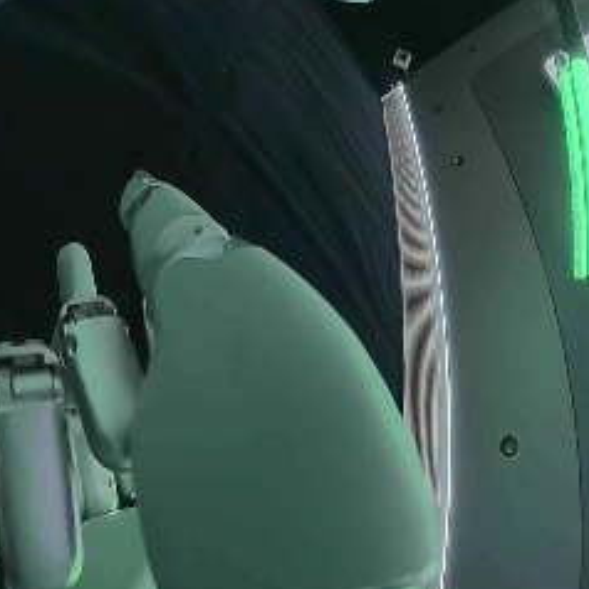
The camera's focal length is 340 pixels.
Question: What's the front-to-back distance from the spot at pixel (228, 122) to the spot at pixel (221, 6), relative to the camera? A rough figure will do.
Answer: 21 cm

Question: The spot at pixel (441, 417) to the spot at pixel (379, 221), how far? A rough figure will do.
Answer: 85 cm

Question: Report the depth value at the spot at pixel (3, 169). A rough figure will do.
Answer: 42 cm

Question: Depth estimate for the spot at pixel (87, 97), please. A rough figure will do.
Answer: 60 cm

